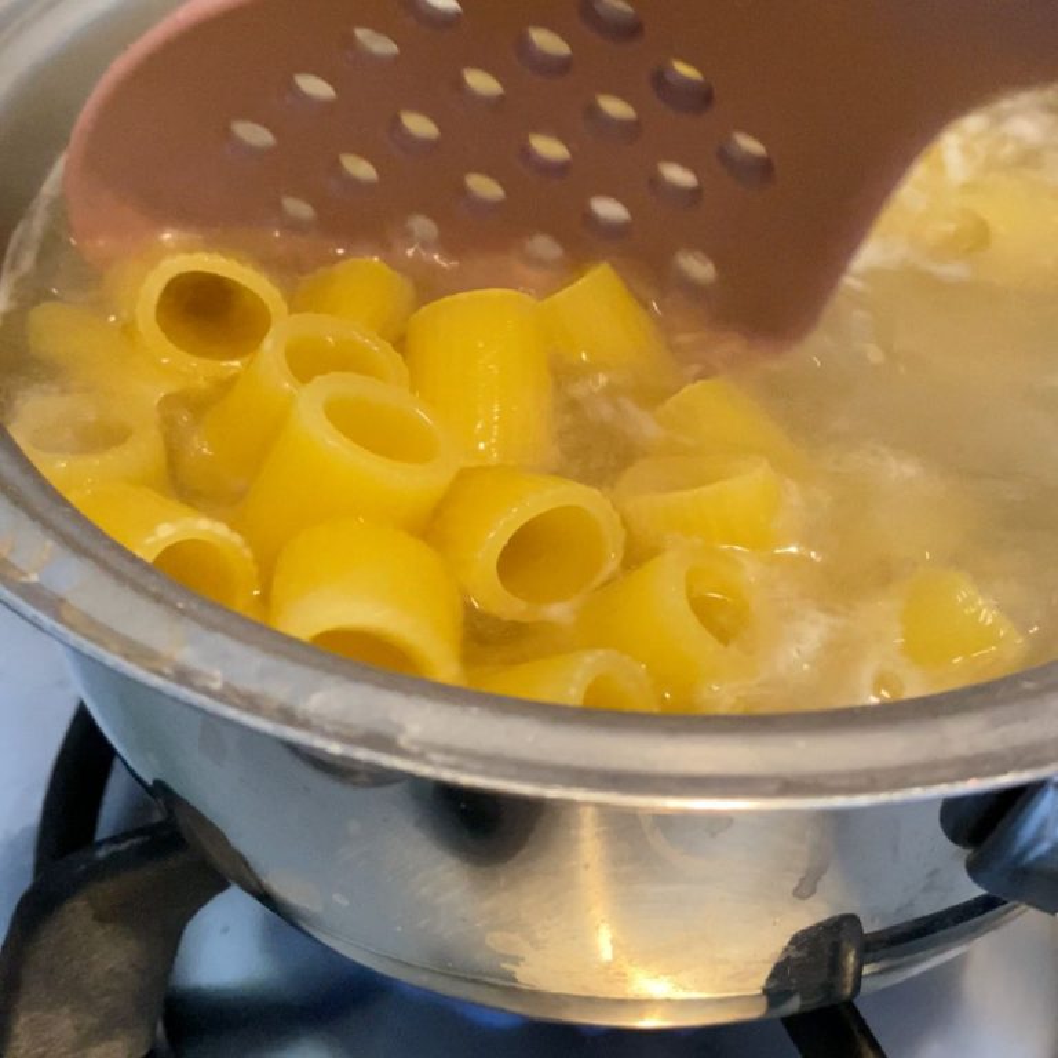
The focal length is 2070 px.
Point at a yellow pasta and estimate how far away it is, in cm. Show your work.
Position in the image: (277, 394)
Opposite edges: (181, 477), (362, 328)
Apparent size = √((362 − 181)² + (477 − 328)²) = 234 px
Actual size ≈ 3.5 cm
Depth = focal length × actual size ÷ apparent size = 2070 × 3.5 ÷ 234 = 31.0 cm
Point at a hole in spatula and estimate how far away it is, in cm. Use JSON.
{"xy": [682, 87], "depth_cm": 31.8}
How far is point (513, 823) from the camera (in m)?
0.232
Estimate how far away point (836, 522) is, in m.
0.318
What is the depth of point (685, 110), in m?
0.320
